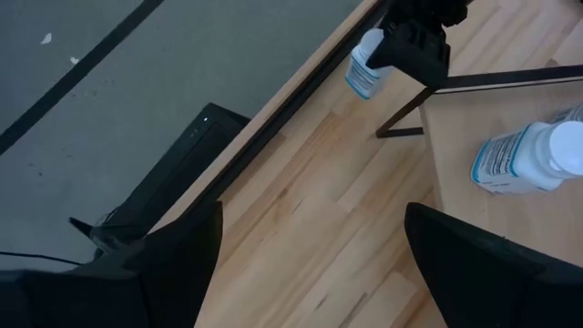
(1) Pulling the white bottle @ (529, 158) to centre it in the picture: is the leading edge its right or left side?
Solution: Left
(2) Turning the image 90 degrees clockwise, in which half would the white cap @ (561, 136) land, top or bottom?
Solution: Bottom
